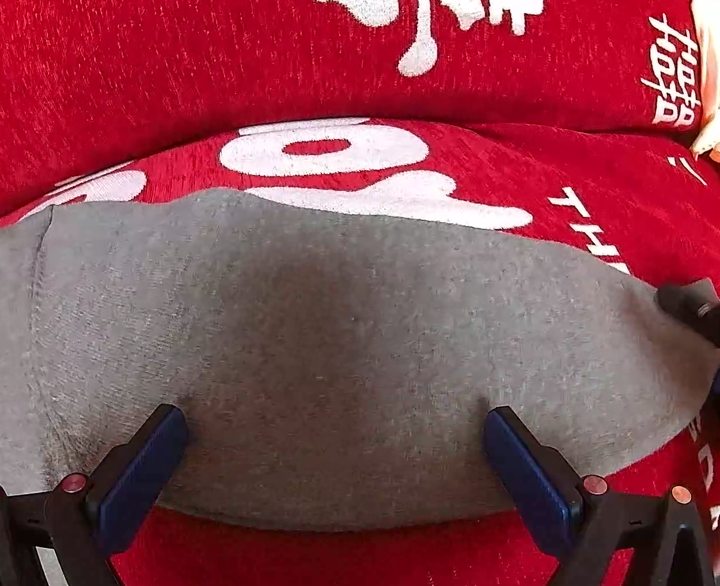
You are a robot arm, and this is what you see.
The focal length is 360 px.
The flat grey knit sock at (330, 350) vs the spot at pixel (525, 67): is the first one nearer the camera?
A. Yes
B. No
A. Yes
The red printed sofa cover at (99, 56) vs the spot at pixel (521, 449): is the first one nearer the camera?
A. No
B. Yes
A. No
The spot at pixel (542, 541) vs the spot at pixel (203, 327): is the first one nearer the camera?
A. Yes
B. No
A. Yes
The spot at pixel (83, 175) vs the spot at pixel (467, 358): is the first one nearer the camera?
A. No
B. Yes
A. No
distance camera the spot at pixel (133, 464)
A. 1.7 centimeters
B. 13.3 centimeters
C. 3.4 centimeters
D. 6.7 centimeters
D. 6.7 centimeters
